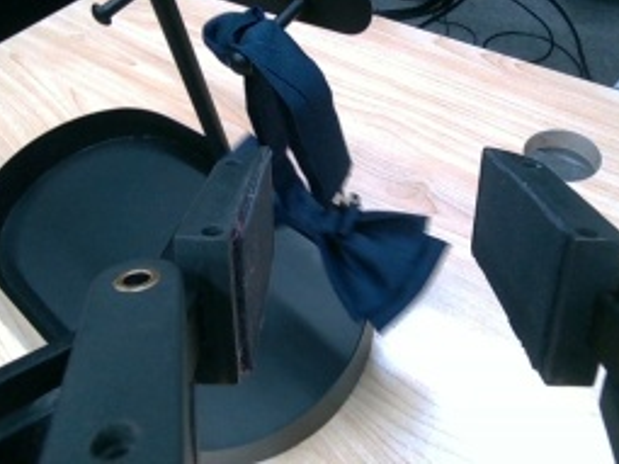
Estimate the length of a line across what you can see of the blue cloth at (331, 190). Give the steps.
Real size ≈ 13.5 cm
Edges: (211, 21), (409, 300)
Size in pixels = sqrt((409 - 211)^2 + (300 - 21)^2) = 342 px
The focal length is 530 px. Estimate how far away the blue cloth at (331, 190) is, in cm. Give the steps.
Distance from the camera = focal length * real size / size in pixels = 530 * 13.5 / 342 = 20.9 cm
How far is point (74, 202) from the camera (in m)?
0.382
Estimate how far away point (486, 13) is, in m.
1.615
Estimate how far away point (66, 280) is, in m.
0.335
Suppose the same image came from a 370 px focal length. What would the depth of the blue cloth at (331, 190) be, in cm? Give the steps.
Distance from the camera = focal length * real size / size in pixels = 370 * 13.5 / 342 = 14.6 cm
